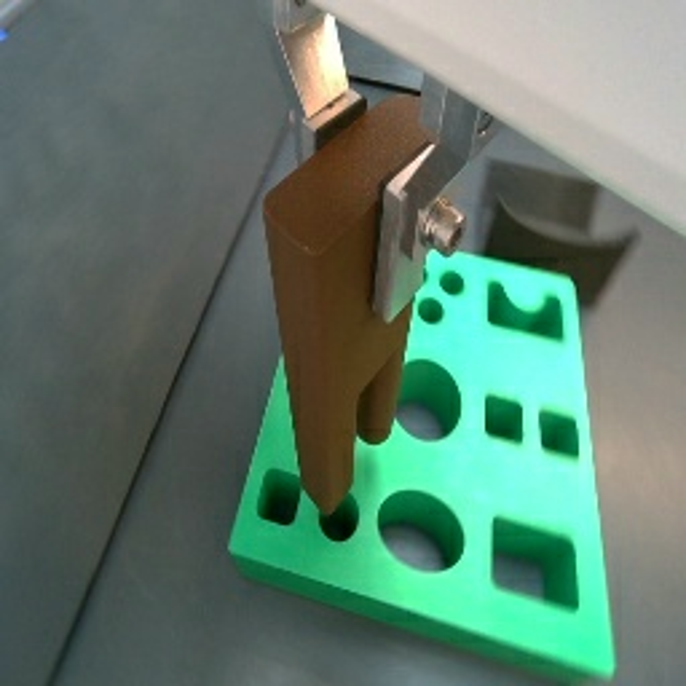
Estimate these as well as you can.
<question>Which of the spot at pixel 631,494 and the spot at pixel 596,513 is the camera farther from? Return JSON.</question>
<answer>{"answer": "spot at pixel 631,494"}</answer>
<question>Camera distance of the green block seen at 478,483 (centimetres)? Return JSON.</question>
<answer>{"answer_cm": 28.3}</answer>
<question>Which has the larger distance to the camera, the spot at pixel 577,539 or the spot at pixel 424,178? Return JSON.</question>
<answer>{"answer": "spot at pixel 577,539"}</answer>
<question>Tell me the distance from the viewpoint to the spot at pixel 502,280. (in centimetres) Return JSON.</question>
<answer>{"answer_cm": 36.4}</answer>
